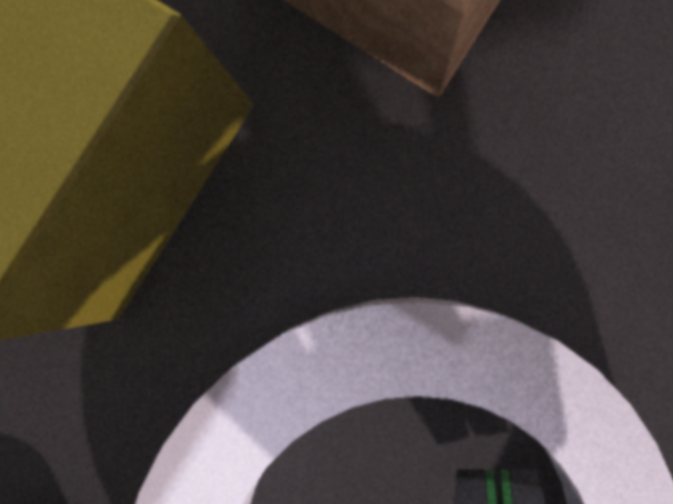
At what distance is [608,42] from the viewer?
158 mm

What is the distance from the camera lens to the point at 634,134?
15.7cm

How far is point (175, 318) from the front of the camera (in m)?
0.164

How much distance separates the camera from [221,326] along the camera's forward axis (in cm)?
16.3

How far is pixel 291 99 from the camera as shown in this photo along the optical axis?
0.163m

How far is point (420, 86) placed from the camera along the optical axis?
15.9cm

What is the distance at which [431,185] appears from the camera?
0.526ft

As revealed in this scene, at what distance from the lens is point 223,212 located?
164mm
